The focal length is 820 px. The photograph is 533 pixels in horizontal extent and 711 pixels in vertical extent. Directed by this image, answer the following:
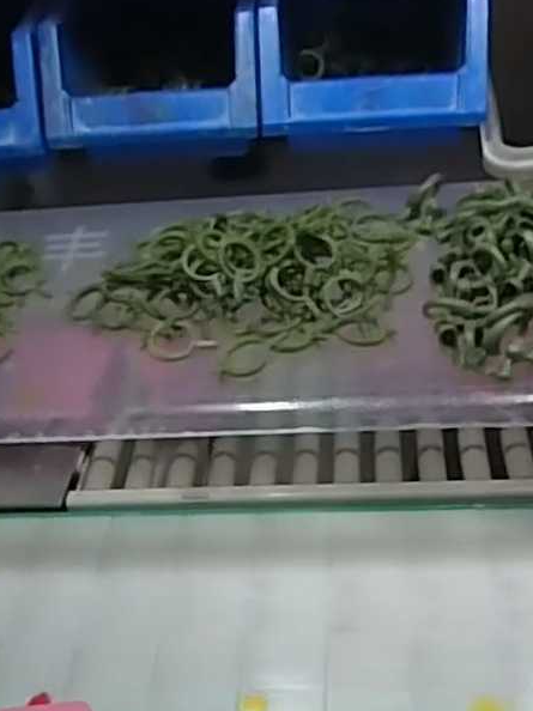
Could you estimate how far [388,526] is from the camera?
405mm

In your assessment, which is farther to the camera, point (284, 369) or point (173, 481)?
point (173, 481)

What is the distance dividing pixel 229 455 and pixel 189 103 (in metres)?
0.198

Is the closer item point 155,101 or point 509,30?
point 155,101

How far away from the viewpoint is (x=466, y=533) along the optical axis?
39.2 cm

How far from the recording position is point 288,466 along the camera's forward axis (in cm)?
45.4

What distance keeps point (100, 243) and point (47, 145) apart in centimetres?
7.3

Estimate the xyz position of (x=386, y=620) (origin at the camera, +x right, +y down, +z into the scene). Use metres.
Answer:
(0.054, 0.120, 0.362)

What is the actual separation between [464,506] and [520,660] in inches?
3.51

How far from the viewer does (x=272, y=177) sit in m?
0.725

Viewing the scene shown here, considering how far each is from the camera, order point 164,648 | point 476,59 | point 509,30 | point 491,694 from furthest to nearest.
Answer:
point 509,30
point 476,59
point 164,648
point 491,694

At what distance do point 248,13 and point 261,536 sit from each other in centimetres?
28.2

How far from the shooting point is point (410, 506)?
416 millimetres

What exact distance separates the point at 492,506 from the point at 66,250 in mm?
260

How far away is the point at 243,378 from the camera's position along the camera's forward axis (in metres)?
0.363

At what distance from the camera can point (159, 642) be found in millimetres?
372

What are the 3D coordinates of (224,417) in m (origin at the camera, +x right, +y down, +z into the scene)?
(-0.018, 0.027, 0.357)

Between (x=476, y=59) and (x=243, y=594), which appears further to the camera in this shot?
(x=476, y=59)

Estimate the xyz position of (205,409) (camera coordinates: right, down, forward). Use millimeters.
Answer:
(-27, 24, 360)

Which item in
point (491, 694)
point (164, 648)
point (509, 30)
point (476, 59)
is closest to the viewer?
point (491, 694)

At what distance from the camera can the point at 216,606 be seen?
38.3 cm

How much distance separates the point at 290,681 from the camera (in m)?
0.347

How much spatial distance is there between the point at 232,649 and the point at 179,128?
11.14 inches
